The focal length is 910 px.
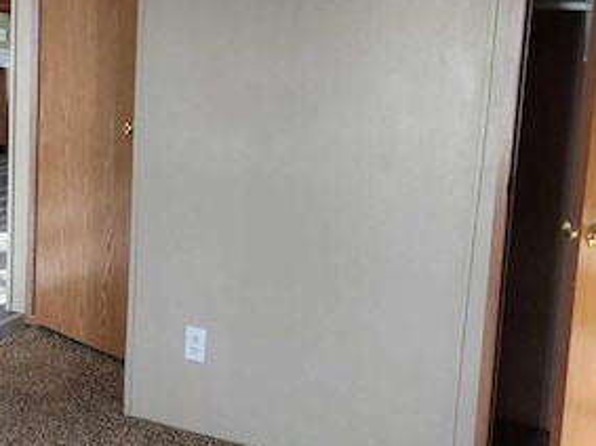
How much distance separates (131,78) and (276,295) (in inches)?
44.6

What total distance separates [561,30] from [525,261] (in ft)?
2.85

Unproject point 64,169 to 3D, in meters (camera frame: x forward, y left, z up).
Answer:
(3.82, 0.99, 0.23)

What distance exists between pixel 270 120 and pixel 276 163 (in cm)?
14

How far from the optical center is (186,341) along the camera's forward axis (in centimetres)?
315

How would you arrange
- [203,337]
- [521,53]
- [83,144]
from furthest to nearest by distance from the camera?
1. [83,144]
2. [203,337]
3. [521,53]

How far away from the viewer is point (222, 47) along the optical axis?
2893mm

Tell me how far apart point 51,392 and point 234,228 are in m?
1.04

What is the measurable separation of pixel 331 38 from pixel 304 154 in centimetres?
37

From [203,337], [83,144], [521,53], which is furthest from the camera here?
[83,144]

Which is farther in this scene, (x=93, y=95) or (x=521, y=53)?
(x=93, y=95)

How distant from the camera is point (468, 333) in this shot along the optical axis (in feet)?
9.13

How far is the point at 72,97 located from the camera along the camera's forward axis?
12.2ft

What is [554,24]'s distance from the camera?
10.8 ft

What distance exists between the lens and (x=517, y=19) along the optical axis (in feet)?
8.34

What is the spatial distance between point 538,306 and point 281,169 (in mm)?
1227

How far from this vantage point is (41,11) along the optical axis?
377 cm

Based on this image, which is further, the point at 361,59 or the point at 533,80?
the point at 533,80

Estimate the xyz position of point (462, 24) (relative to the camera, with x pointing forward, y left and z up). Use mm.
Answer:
(2598, -469, 571)

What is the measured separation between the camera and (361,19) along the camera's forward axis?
2.71m

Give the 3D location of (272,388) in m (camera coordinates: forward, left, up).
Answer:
(3.07, 0.09, -0.54)

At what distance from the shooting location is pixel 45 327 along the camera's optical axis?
159 inches

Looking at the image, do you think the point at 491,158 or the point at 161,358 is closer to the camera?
the point at 491,158
